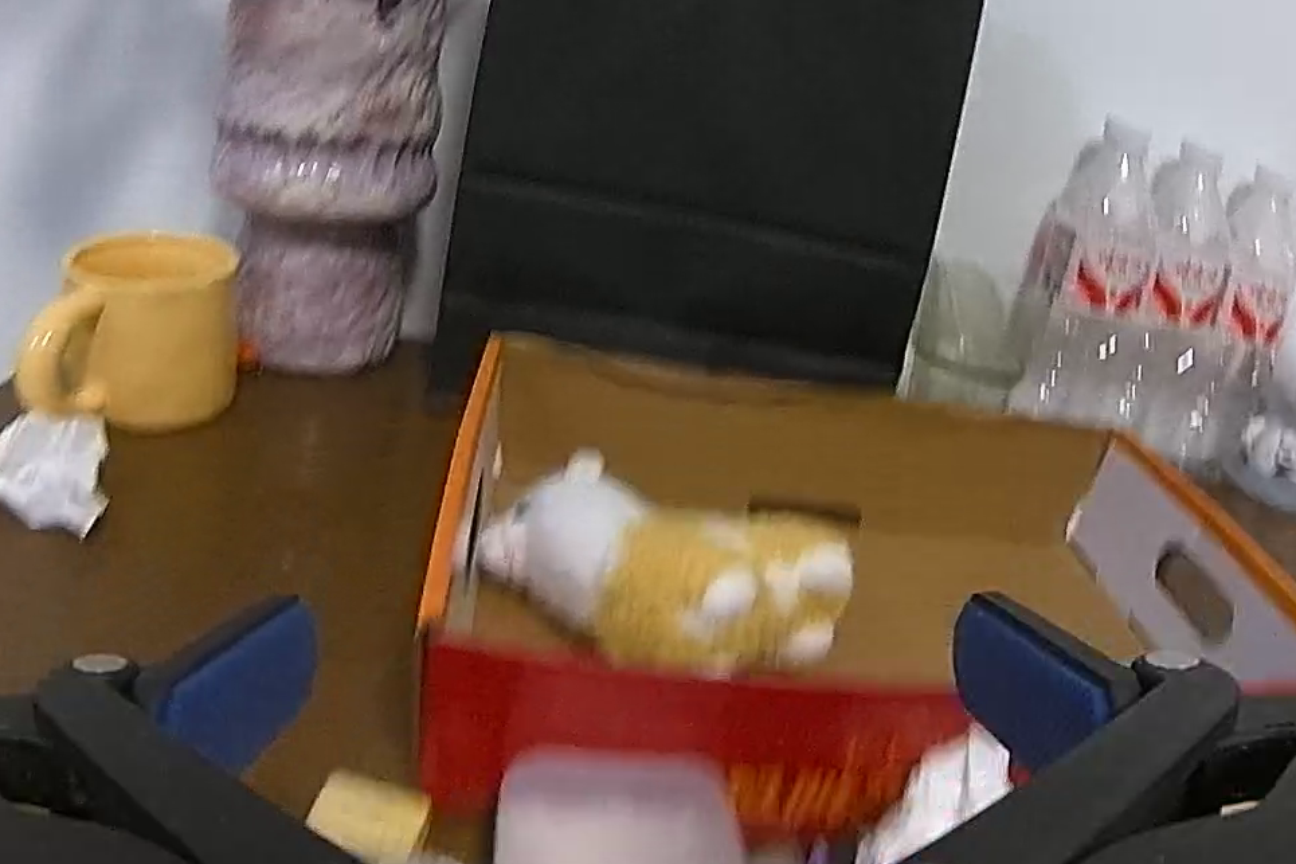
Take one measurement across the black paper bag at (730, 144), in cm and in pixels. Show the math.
True size ≈ 25.4 cm
Edge pixels: (471, 94), (946, 186)
Size in pixels = √((946 − 471)² + (186 − 94)²) = 484 px
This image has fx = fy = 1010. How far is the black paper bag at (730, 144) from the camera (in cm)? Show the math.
Distance = focal length × true size / size in pixels = 1010 × 25.4 / 484 = 53.0 cm
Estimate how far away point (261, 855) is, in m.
0.063
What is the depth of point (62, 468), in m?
0.384
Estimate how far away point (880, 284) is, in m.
0.532
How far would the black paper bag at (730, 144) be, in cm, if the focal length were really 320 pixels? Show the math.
Distance = focal length × true size / size in pixels = 320 × 25.4 / 484 = 16.8 cm
